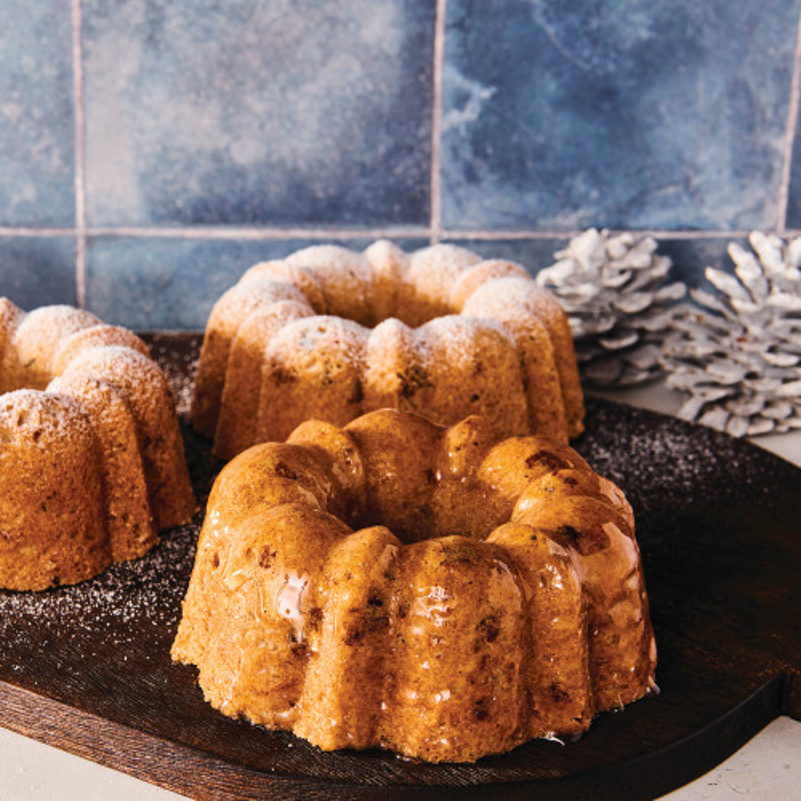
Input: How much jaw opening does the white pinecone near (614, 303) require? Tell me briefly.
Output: About 5.8 centimeters across.
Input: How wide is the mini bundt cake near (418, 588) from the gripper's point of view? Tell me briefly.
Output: Around 10.5 centimeters across.
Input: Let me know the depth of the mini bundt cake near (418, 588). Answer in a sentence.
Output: It's about 37.6 centimeters away.
